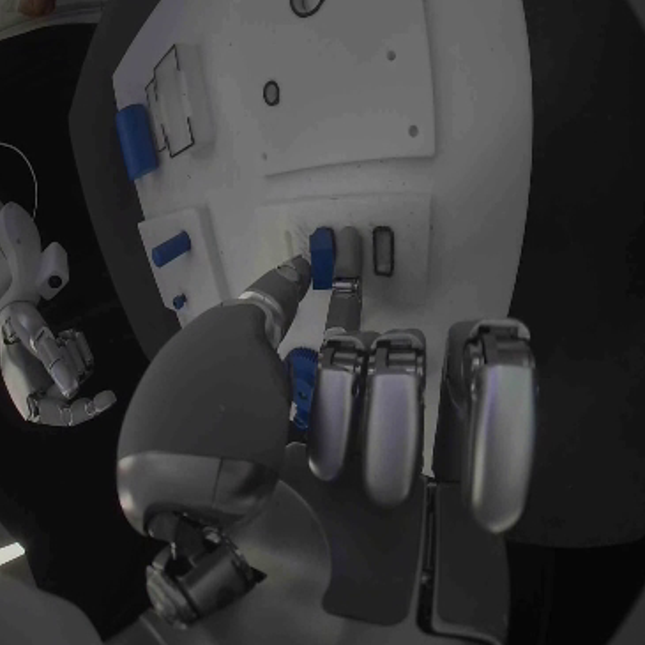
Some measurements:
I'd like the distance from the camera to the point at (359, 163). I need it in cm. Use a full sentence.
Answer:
The camera is separated from the point at (359, 163) by 11.6 centimeters.
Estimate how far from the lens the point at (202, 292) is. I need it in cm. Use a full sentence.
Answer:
The range from the camera to the point at (202, 292) is 22.5 centimeters.
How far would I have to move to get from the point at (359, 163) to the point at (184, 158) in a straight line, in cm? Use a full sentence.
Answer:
The straight-line distance between the point at (359, 163) and the point at (184, 158) is 15.7 centimeters.
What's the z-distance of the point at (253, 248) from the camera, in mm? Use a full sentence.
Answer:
In camera coordinates, the point at (253, 248) has a depth of 179 millimeters.
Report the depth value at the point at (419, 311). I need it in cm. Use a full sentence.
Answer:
Measured from the camera, the point at (419, 311) is 14.0 centimeters away.
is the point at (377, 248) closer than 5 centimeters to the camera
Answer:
No
